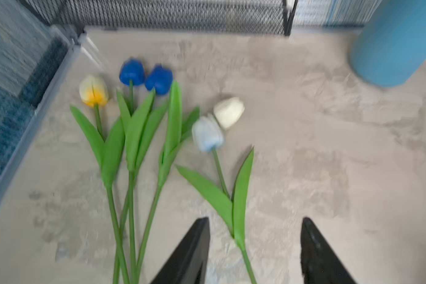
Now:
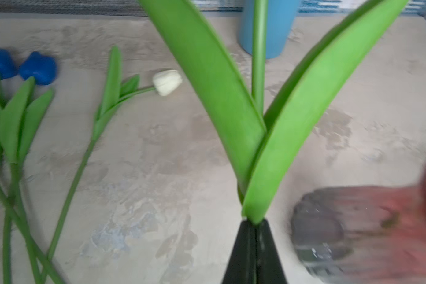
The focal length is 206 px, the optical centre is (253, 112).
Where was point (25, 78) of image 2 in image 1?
[149, 89]
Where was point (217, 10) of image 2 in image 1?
[323, 25]
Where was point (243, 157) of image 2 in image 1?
moved
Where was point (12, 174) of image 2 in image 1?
[129, 181]
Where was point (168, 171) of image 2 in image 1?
[267, 210]
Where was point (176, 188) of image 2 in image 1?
[274, 233]
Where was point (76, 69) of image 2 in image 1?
[187, 83]
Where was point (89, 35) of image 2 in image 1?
[200, 49]
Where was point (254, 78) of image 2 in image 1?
moved
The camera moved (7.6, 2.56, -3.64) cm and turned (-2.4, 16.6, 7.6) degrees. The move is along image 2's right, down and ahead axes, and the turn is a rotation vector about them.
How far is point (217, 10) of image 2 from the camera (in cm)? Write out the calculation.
Match in image 1: (323, 25)
Lens distortion: small, but non-square pixels can throw off triangulation
Depth by eye ≈ 48.4 cm
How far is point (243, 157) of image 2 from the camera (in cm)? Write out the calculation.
Match in image 1: it moved, so can't triangulate
Depth by eye ≈ 8.4 cm
